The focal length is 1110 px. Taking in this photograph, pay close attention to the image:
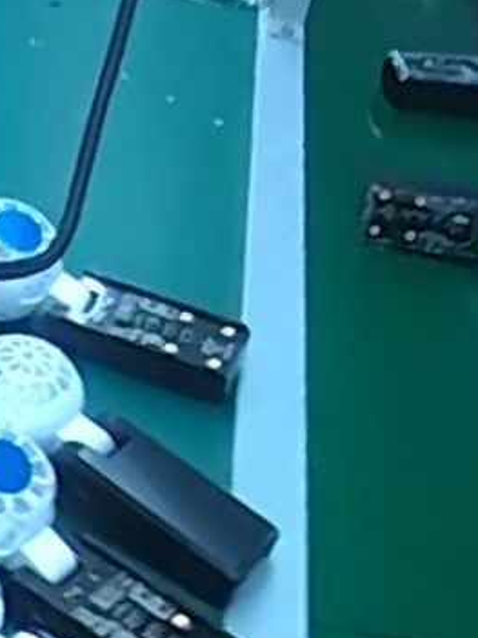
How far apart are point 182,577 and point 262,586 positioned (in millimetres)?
46

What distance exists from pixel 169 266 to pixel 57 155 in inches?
6.15

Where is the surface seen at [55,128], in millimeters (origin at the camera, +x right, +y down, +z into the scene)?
(-141, -145, 881)

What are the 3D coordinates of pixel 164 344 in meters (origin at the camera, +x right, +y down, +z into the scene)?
(-0.041, 0.014, 0.615)

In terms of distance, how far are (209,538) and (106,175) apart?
43.2 cm

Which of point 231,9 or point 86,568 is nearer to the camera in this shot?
point 86,568

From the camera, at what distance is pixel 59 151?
87.6 centimetres

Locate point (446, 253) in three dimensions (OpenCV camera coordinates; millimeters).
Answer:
(149, -46, 813)

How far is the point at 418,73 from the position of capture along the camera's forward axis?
104.0 centimetres

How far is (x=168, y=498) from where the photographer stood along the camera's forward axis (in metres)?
0.519

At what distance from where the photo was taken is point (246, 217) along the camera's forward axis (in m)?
0.780

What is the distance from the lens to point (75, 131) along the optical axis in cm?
86.8

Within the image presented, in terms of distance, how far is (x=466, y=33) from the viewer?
3.642 feet

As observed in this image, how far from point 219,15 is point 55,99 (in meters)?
0.252

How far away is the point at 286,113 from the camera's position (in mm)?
929

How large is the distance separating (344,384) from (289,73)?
291 mm

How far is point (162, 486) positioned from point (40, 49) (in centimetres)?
50.0

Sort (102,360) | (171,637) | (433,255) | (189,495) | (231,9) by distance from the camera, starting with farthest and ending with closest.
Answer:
(231,9) > (433,255) > (102,360) > (189,495) > (171,637)

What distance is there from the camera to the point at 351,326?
86.3cm

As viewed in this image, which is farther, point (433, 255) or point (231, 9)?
point (231, 9)

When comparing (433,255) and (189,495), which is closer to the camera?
(189,495)

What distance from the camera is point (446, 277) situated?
0.822m

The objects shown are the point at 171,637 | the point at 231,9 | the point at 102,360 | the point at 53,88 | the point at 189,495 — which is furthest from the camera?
the point at 231,9
